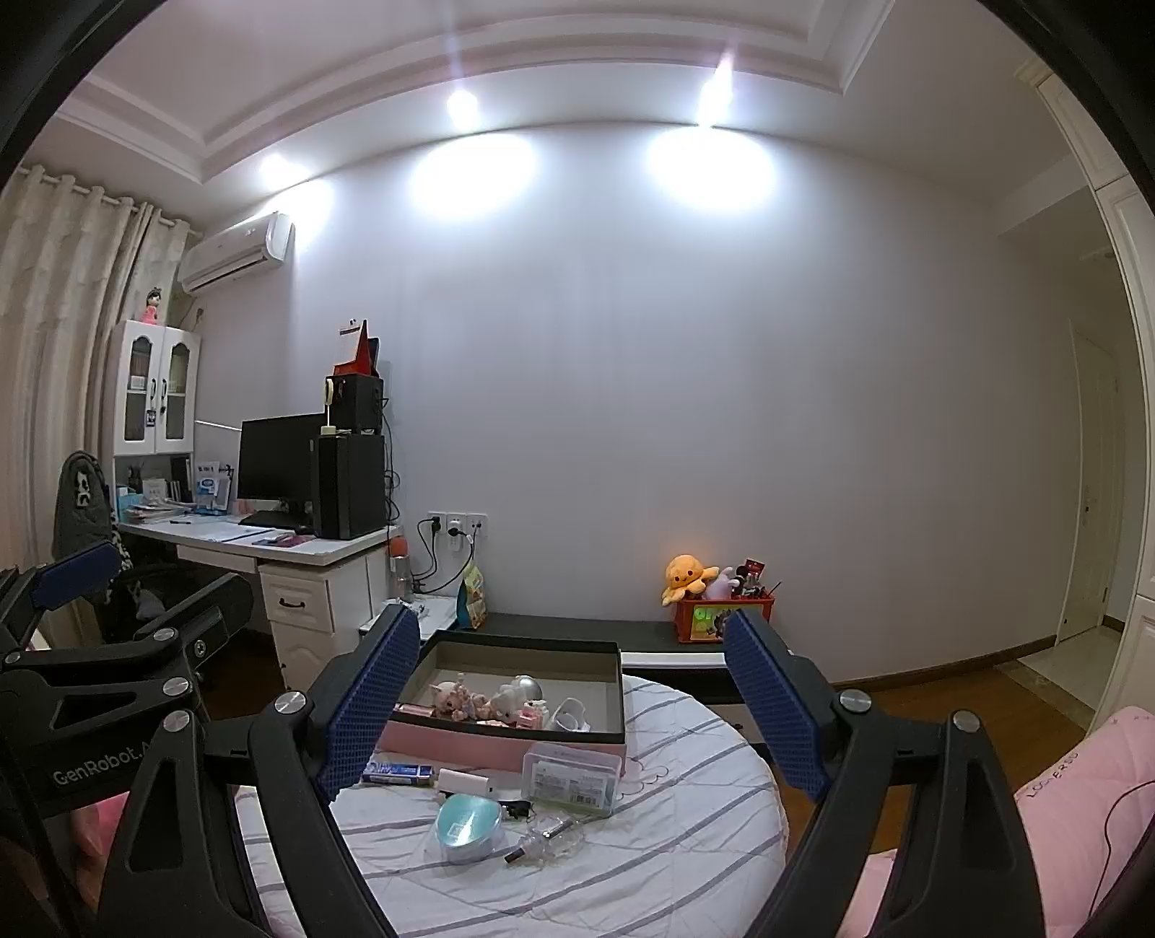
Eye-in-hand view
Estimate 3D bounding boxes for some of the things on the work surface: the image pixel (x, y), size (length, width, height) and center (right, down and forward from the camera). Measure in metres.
clear plastic box: [580, 780]; [0.085, 0.031, 0.055]; [-0.004, 0.279, 0.327] m

